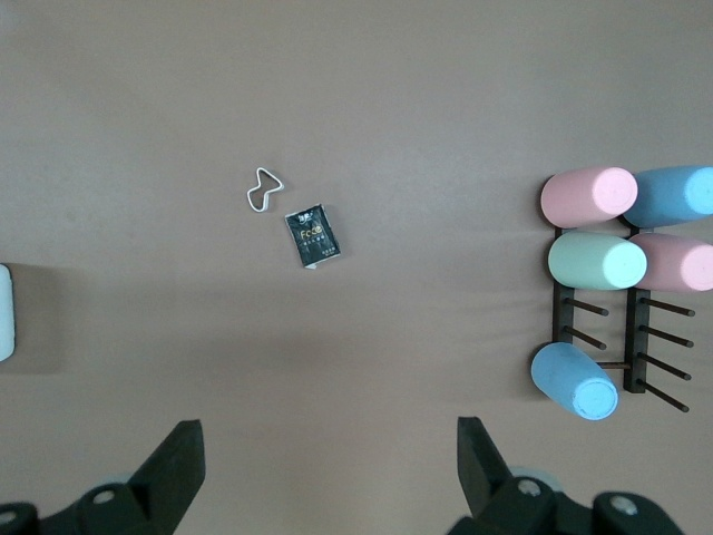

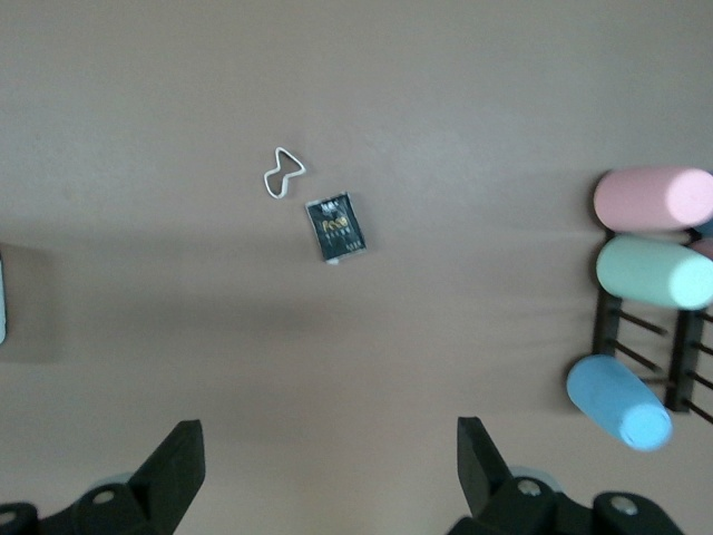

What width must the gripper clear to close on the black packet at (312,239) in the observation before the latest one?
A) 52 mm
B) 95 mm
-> A
